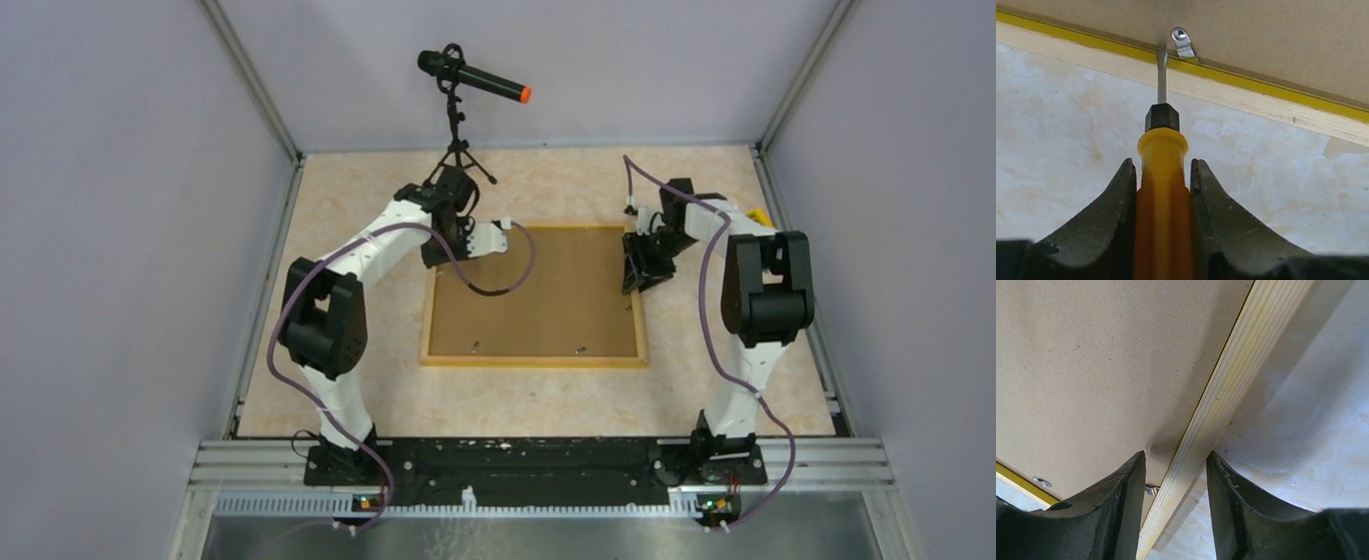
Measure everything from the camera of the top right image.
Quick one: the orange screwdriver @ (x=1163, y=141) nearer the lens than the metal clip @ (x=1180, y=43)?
Yes
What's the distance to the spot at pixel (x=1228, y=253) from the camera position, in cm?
7.7 cm
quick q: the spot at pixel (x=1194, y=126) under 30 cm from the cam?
Yes
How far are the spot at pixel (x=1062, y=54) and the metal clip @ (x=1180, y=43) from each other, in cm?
6.3 cm
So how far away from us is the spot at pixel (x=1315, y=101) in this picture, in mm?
198 mm
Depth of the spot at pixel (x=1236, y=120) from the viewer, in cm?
23.9 cm
